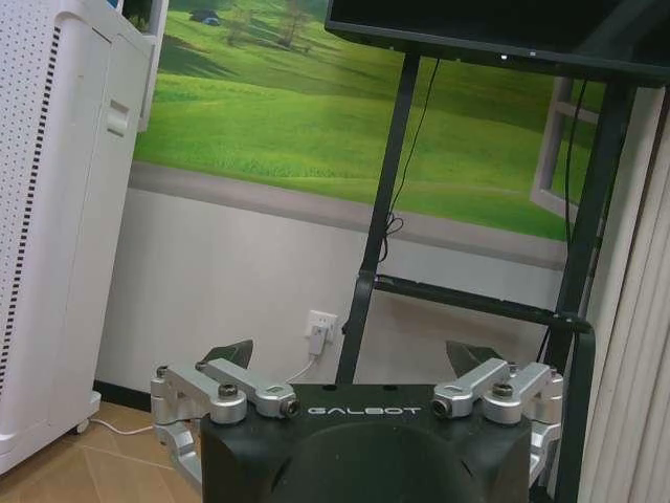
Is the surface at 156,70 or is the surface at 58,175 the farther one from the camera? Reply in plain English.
Of the pair the surface at 156,70 and the surface at 58,175, the one farther out is the surface at 156,70.
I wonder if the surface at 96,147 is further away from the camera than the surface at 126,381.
No
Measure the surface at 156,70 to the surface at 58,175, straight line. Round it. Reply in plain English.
Measured point to point, the surface at 156,70 and the surface at 58,175 are 59 centimeters apart.
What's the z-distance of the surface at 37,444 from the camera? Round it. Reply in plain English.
The surface at 37,444 appears at a camera distance of 92 centimeters.
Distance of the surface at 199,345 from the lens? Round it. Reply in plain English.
The camera depth at the surface at 199,345 is 127 centimeters.
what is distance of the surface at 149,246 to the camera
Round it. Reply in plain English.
Relative to the camera, the surface at 149,246 sits at a depth of 128 centimeters.
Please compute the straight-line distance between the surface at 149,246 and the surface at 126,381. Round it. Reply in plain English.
The direct distance between the surface at 149,246 and the surface at 126,381 works out to 44 centimeters.
